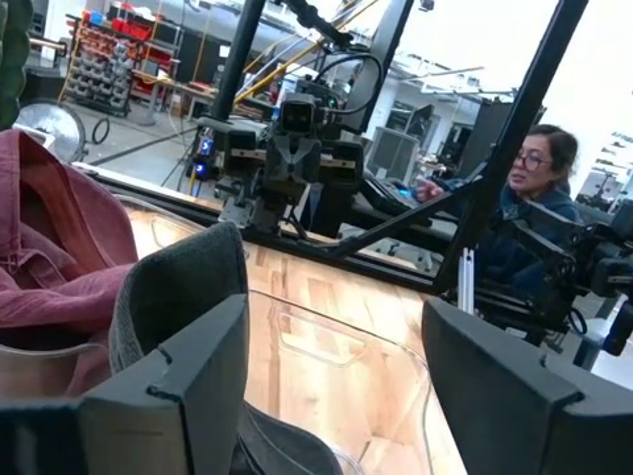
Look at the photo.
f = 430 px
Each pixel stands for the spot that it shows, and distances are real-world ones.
Between pixel (16, 273) and pixel (503, 360), the distance is 34cm.
The straight-line distance between pixel (438, 124) and pixel (479, 374) is 376cm.
Pixel (203, 334) lies at roughly 8cm from the camera.
Measured from the camera, pixel (503, 360) is 7cm away.
Pixel (202, 421) lies at a distance from pixel (15, 286) of about 28cm.
